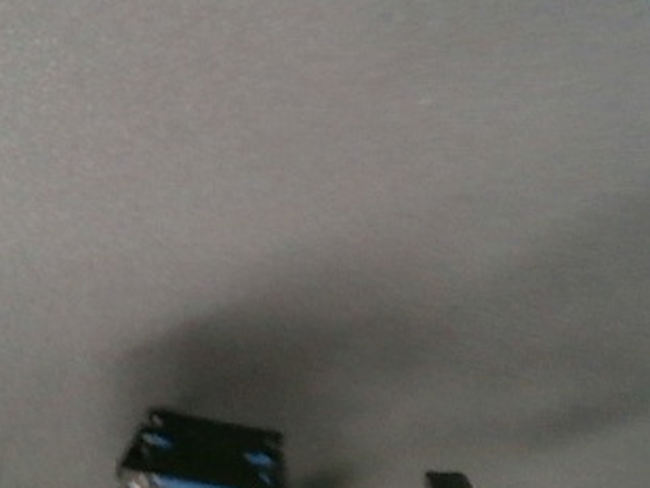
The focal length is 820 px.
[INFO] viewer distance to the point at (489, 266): 7 inches.
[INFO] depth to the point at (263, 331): 7 inches.
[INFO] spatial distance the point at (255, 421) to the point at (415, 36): 4 inches.
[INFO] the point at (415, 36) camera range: 7 inches.
